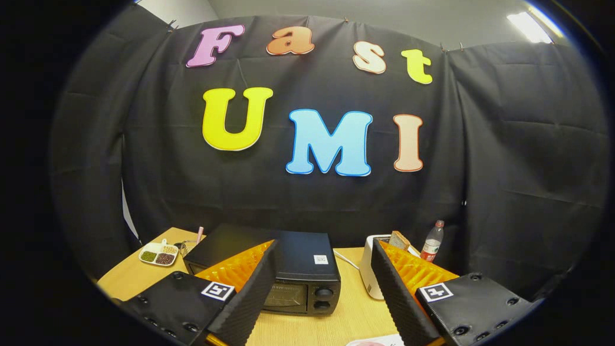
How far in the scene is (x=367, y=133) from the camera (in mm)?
720

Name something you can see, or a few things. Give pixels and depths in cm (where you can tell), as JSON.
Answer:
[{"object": "wooden table", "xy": [309, 338]}, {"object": "red-capped bottle", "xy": [432, 241], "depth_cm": 52.2}, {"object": "white toaster", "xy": [369, 274]}, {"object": "black toaster oven", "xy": [298, 273], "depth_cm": 32.5}, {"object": "small divided dish", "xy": [158, 254]}]

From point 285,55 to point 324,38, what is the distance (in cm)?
21.5

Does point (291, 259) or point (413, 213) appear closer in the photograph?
point (291, 259)

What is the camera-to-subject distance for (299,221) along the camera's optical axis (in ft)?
2.449

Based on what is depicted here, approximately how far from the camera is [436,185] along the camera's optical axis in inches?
29.12

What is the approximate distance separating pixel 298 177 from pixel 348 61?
609 millimetres

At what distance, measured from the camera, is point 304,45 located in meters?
0.644

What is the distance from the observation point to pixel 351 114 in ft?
2.313

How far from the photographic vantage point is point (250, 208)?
727 millimetres

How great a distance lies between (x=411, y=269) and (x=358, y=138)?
2.243 feet

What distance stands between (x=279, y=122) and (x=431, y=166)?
70.9 cm

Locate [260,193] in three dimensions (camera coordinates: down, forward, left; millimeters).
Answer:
(90, 723, 182)

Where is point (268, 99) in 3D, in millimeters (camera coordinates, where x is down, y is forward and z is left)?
(-320, 677, 159)

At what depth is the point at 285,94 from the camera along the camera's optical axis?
678 mm

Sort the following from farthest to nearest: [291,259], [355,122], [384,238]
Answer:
[355,122] → [384,238] → [291,259]

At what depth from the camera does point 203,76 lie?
633 millimetres

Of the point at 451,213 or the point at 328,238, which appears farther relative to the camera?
the point at 451,213
